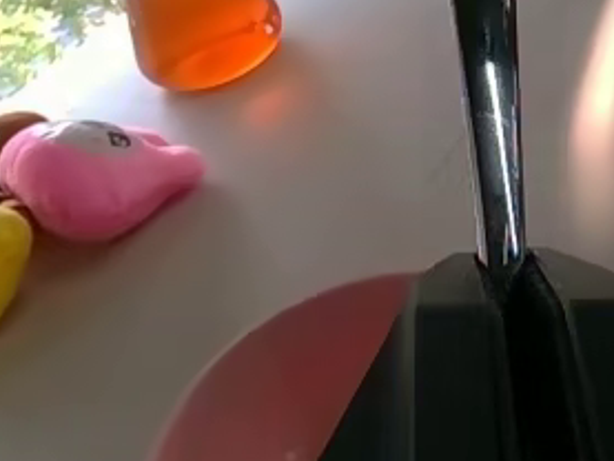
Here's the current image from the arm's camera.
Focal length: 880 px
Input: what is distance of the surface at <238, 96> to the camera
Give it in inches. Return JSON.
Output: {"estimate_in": 22.6}
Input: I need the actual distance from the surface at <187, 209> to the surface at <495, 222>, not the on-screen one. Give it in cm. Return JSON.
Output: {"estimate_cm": 39.6}
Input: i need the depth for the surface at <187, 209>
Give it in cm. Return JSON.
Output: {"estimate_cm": 48.3}
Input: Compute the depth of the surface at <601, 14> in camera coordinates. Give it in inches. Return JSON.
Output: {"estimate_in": 18.4}
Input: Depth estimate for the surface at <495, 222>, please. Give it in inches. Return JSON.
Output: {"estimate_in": 3.8}
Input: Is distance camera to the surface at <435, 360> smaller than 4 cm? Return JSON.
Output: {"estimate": false}
